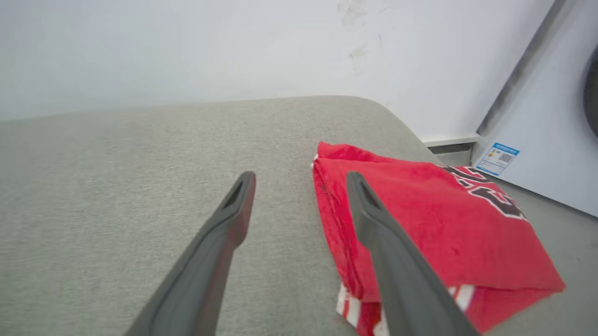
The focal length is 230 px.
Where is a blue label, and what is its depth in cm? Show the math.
Location: (497, 158)
Edge pixels: (488, 150), (506, 167)
Size in the image = √((506 - 488)² + (167 - 150)²) = 25 px
Physical size ≈ 7.6 cm
Depth = focal length × physical size / size in the image = 230 × 7.6 / 25 = 69.9 cm
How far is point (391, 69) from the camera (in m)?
0.600
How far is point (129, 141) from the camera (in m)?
0.282
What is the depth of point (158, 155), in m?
0.261
